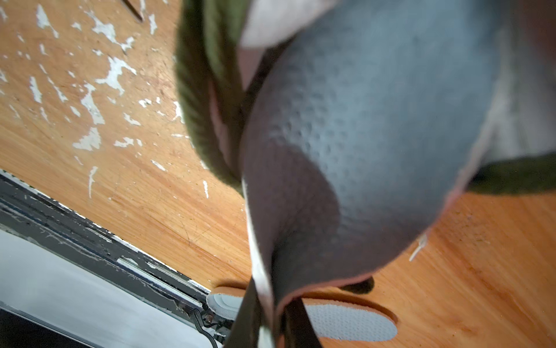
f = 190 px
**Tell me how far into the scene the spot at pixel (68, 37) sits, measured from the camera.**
13.6 centimetres

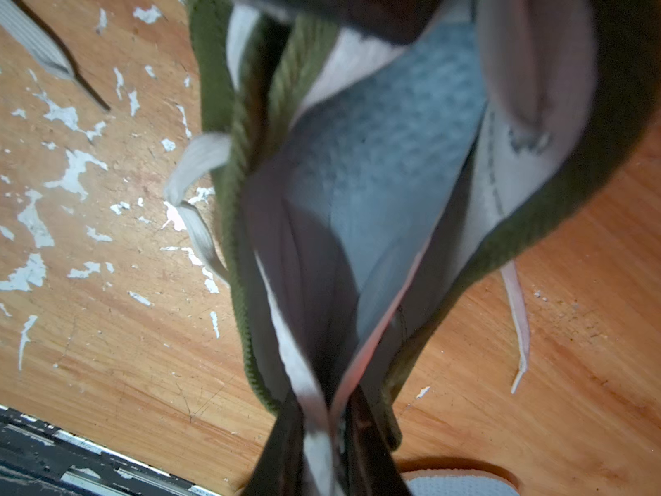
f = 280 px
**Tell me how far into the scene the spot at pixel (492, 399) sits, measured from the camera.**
20.3 centimetres

